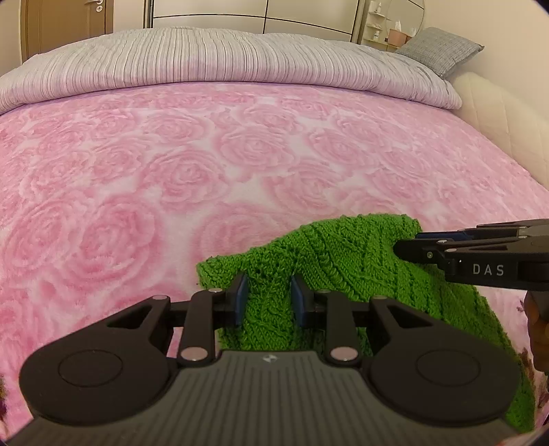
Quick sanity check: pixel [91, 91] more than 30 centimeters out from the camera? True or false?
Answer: True.
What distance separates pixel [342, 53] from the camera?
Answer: Around 73 centimeters.
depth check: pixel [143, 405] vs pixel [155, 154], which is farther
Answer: Pixel [155, 154].
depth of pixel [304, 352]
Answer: Around 6 centimeters.
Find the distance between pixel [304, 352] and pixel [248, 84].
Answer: Around 71 centimeters.
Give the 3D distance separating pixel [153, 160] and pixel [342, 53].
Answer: Around 77 centimeters.
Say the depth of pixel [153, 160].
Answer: Around 32 centimeters.
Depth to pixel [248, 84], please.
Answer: Around 63 centimeters.
